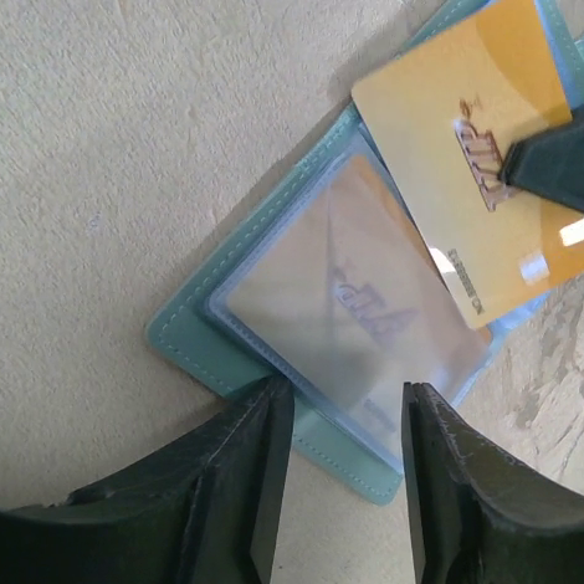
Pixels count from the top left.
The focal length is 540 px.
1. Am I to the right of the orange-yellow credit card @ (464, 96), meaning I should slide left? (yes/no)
no
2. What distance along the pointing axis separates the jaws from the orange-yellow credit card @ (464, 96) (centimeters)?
6.0
